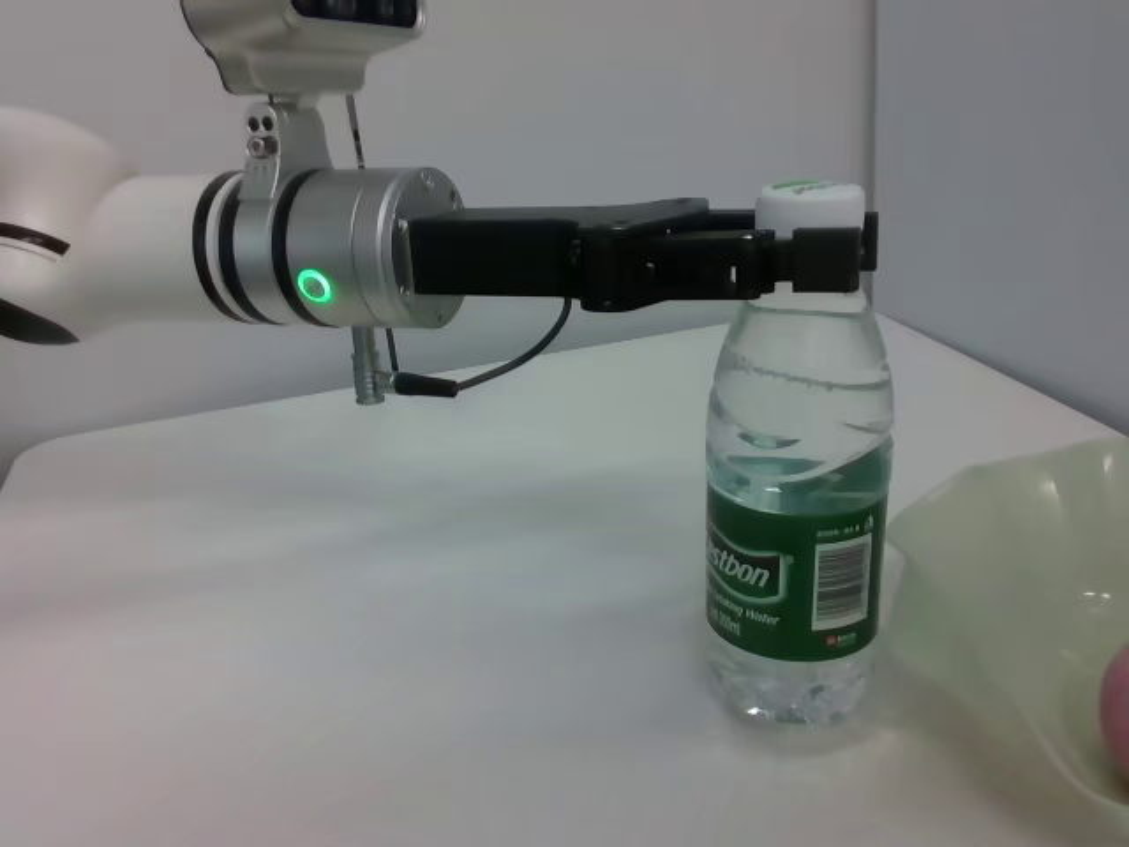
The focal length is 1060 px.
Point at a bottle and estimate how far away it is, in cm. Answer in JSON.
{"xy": [801, 404], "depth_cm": 32.0}
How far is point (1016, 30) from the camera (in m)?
0.604
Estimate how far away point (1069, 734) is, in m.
0.355
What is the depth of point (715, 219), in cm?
33.4
